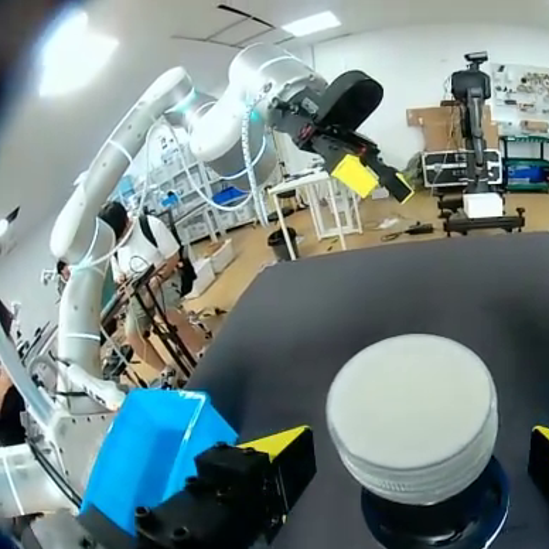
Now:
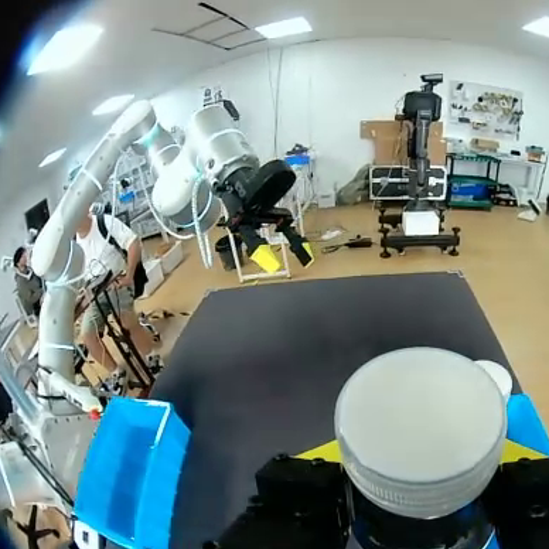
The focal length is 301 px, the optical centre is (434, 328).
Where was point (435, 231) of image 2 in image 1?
[498, 213]
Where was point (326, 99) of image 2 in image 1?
hidden
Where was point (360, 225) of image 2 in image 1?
[418, 213]
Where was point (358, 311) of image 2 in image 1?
[460, 272]
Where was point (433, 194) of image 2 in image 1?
[490, 178]
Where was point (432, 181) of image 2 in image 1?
[488, 165]
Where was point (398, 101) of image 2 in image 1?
[445, 81]
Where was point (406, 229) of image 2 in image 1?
[469, 212]
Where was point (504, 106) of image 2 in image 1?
[548, 86]
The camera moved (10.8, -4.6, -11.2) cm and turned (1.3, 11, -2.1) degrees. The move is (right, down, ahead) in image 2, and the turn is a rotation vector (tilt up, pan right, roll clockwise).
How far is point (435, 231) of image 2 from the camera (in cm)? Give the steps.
Match in image 1: (498, 213)
Lens distortion: too large to triangulate
Depth by eye ≈ 248.1 cm
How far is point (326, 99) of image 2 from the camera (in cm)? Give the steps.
Match in image 1: hidden, so can't triangulate
Depth by eye ≈ 291.3 cm
